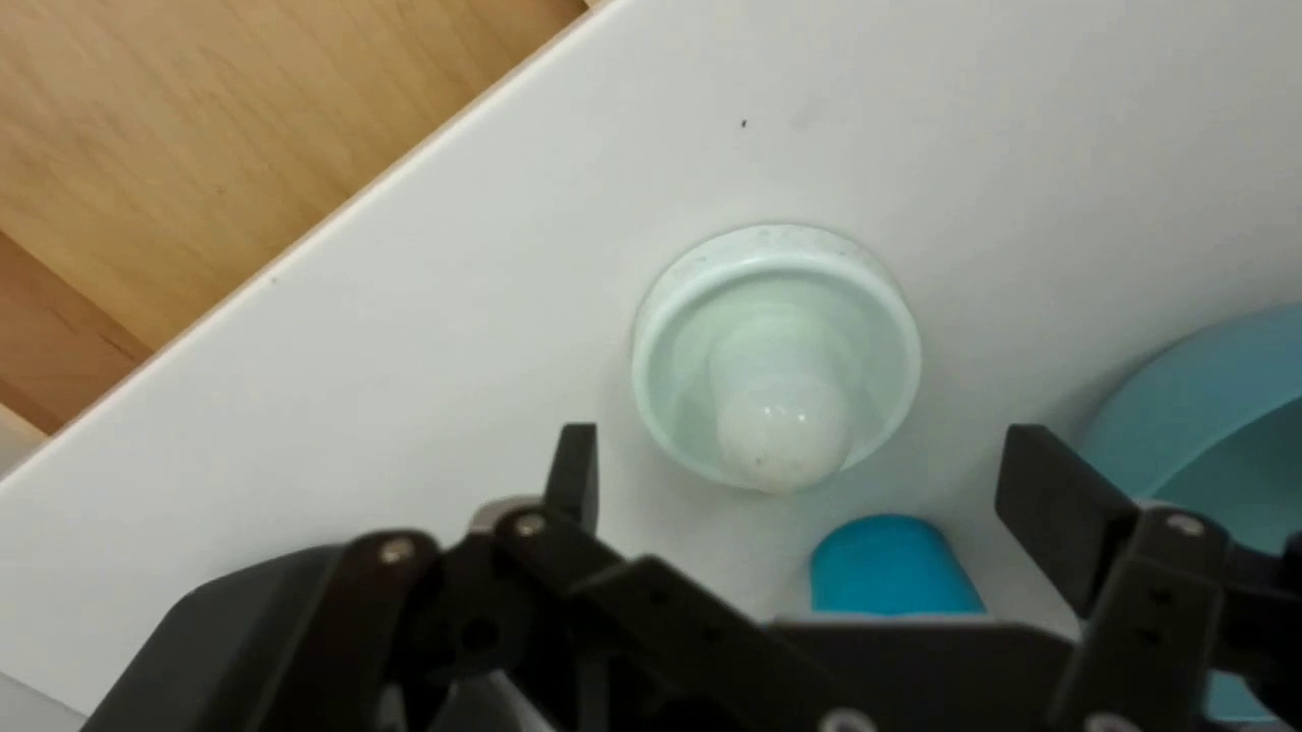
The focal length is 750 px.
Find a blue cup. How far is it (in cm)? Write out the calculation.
Position in the image: (894, 568)
Endpoints: (809, 565), (960, 565)
Size in the image = 960 − 809 = 151 px
Real size ≈ 6.2 cm
Distance from the camera = focal length × real size ÷ size in the image = 750 × 6.2 ÷ 151 = 30.8 cm
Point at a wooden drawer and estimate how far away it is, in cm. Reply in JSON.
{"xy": [254, 123], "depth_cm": 40.2}
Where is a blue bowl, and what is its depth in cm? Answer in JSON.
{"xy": [1211, 392], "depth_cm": 22.7}
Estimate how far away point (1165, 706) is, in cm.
7.2
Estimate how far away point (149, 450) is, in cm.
31.3
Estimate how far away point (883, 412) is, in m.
0.27
